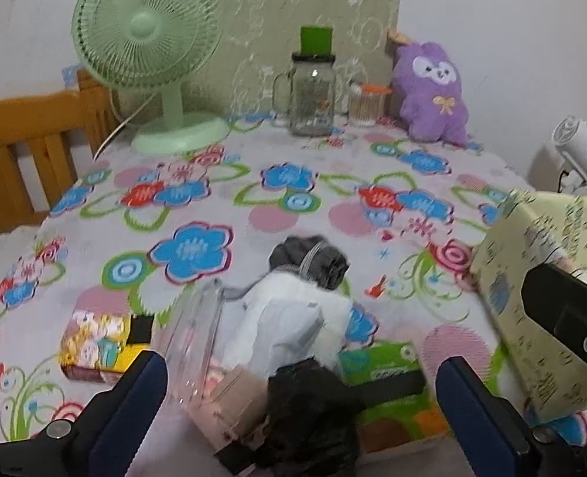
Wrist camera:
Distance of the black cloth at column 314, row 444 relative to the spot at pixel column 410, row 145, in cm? Roughly 52.5 centimeters.
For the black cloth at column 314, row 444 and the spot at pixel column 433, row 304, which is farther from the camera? the spot at pixel column 433, row 304
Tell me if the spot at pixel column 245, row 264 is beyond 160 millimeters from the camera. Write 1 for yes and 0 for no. 1
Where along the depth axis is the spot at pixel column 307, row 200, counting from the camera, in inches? Its depth is about 16.4 inches.
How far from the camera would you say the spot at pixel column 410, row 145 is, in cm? Roughly 57.6 centimeters from the viewpoint.
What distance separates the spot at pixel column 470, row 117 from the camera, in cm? Roughly 72.5 centimeters.
